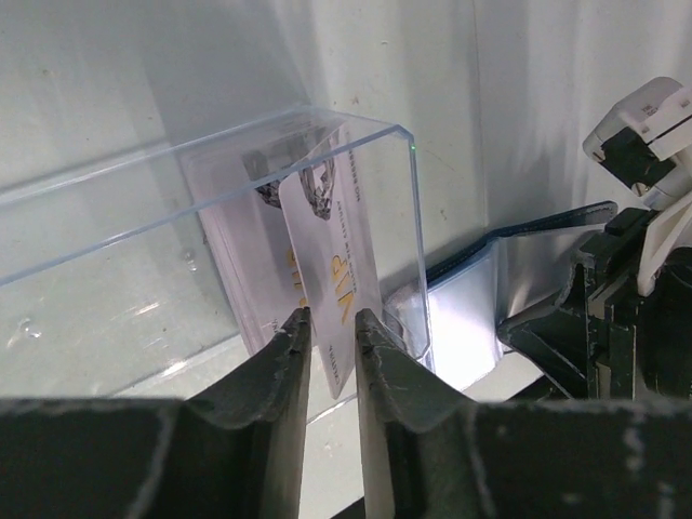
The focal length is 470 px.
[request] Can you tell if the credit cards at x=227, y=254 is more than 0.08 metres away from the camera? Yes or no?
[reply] Yes
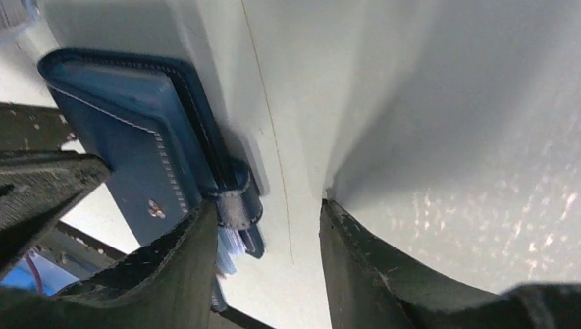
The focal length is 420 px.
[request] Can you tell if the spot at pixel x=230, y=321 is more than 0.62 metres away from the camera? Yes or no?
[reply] No
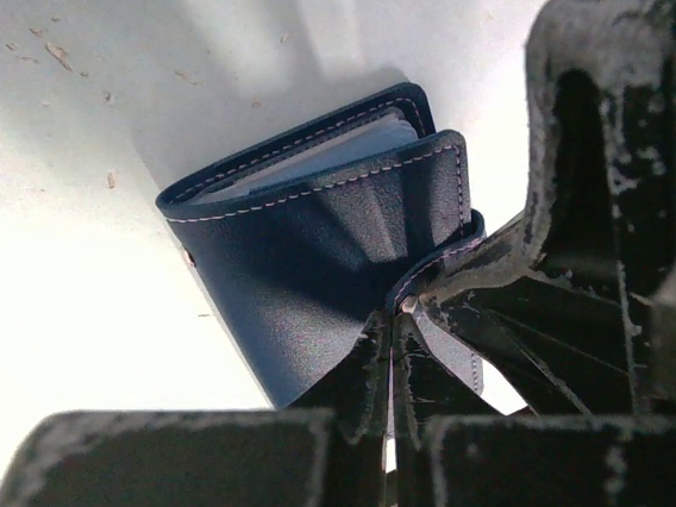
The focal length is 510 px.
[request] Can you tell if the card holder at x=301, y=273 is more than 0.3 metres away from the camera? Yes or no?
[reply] No
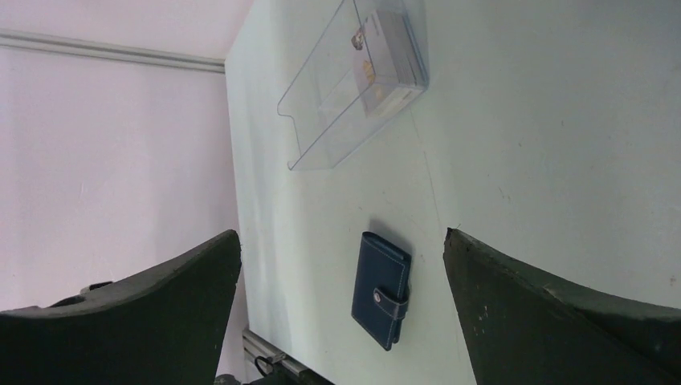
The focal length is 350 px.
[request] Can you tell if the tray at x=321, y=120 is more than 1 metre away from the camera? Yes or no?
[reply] No
